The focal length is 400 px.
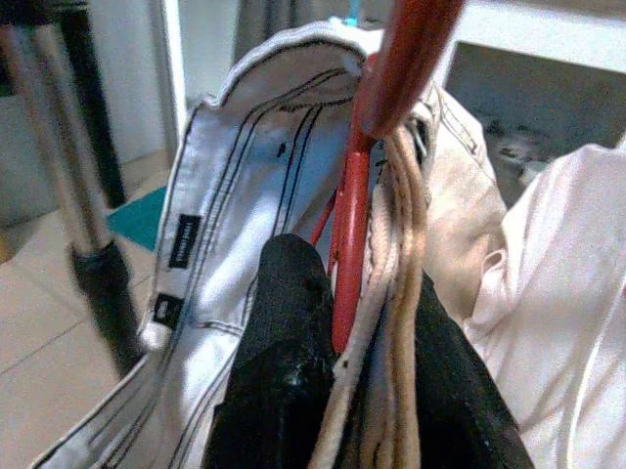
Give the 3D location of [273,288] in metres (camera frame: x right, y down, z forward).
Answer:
(-0.006, 0.010, 0.070)

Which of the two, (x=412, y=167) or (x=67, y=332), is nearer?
(x=412, y=167)

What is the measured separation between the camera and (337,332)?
63 mm

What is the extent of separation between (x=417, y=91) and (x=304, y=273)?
0.04 meters

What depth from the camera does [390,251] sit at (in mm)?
64

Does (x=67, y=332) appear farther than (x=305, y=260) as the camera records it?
Yes

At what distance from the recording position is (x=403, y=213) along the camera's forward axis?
64 millimetres

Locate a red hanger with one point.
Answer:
(351, 245)

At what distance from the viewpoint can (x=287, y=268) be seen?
0.241ft

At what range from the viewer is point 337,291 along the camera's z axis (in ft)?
0.22

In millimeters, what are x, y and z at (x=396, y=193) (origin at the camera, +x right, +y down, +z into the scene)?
(15, -6, 65)

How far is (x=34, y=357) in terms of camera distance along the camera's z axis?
0.93 metres

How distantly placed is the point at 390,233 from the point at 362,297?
0.039ft

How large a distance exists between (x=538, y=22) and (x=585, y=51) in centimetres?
6.5

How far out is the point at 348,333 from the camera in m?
0.06

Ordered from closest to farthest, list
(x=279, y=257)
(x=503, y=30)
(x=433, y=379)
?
(x=433, y=379) < (x=279, y=257) < (x=503, y=30)

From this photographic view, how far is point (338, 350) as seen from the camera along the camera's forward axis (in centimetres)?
6.2
